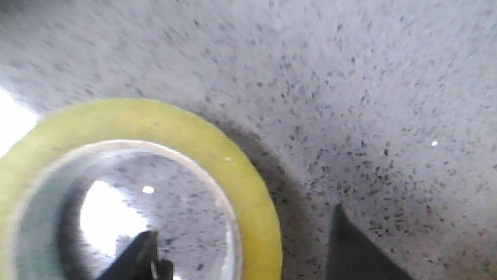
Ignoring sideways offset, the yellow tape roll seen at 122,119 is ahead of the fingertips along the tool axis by 2.6 inches.
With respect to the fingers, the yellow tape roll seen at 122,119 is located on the left.
